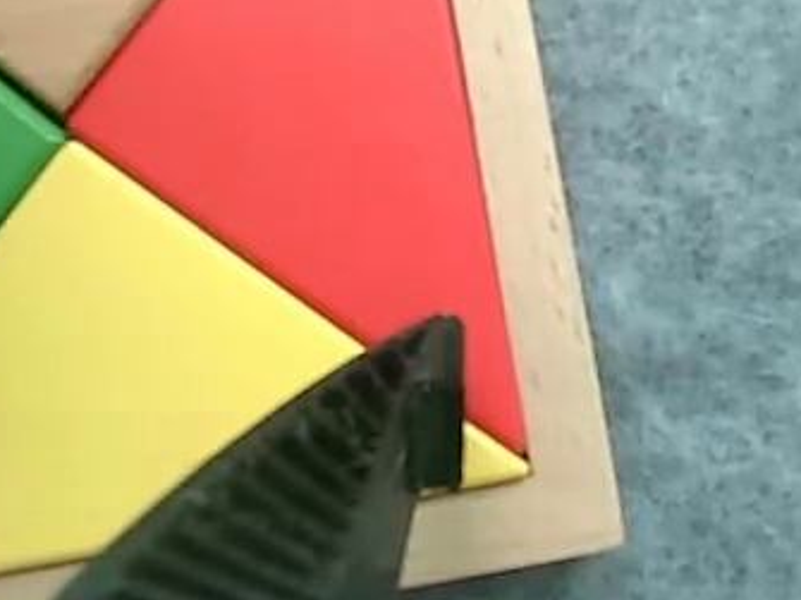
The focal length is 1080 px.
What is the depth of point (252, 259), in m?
0.131
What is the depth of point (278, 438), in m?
0.098
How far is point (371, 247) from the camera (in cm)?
13.2
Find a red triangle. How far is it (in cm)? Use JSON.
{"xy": [283, 96], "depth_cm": 13.4}
